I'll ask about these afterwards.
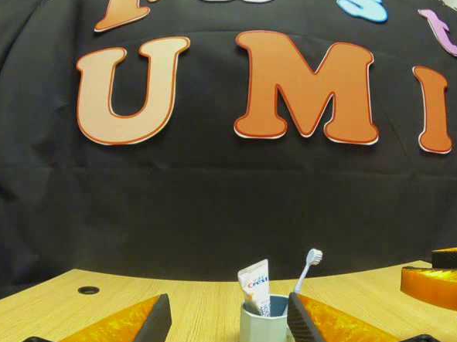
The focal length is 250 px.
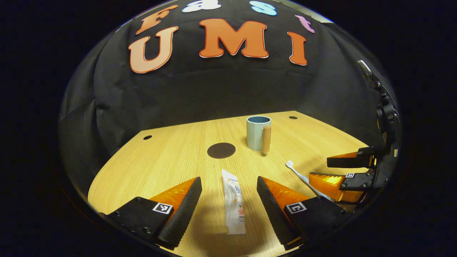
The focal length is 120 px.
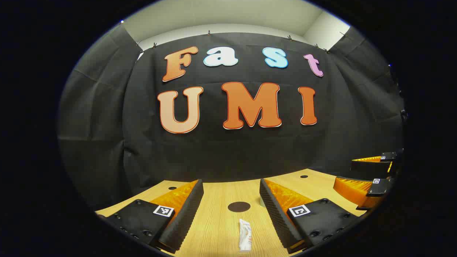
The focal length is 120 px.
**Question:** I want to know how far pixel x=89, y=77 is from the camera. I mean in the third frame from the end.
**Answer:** Approx. 0.559 m.

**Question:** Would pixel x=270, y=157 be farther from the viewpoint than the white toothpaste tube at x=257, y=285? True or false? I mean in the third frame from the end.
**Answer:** True.

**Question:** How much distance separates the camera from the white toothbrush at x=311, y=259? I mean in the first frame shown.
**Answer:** Approx. 0.279 m.

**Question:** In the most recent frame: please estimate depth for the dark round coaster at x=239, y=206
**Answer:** Approx. 0.355 m.

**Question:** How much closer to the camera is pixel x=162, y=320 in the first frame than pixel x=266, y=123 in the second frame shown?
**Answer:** 0.166 m.

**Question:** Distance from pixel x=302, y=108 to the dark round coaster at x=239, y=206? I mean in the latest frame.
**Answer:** Approx. 0.737 m.

